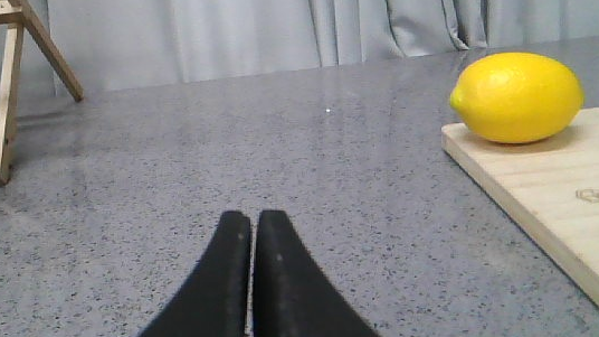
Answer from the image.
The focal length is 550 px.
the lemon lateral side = right
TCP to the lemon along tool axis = 24.4 cm
